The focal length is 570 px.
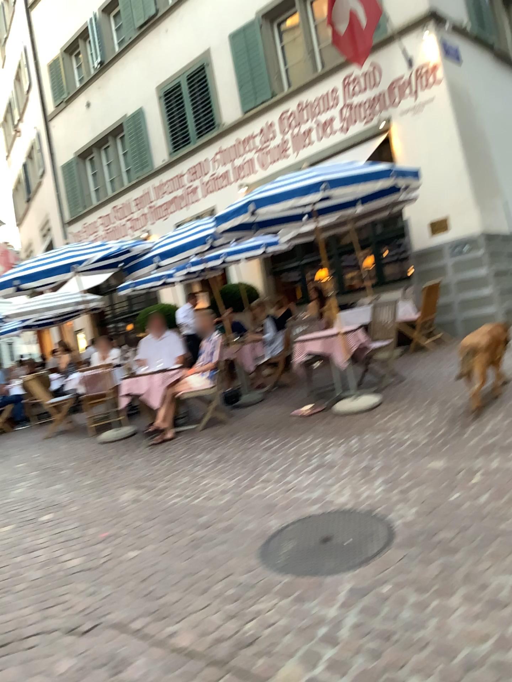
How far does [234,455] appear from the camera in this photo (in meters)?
4.89

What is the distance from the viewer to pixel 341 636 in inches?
84.1

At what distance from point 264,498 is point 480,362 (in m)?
1.94

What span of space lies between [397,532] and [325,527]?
417 mm

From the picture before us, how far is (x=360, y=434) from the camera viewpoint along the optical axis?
469cm

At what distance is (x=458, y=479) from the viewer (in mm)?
3328

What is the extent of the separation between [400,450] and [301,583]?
1.75 meters

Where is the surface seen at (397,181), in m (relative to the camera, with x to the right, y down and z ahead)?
(1.14, -1.22, 4.53)

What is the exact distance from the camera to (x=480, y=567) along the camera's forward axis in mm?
2389

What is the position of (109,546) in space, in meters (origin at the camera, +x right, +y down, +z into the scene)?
(-0.91, 1.33, 3.56)

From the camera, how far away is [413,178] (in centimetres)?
469

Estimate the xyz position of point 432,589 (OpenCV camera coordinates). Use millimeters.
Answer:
(720, 1039, 2312)

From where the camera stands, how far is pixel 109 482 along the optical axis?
16.1 feet

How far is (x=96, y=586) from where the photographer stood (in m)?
3.06

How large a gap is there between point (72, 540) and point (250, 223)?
108 inches

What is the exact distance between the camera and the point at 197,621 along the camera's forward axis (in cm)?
250

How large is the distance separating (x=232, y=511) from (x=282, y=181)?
271cm

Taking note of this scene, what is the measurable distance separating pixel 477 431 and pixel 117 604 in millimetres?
2639
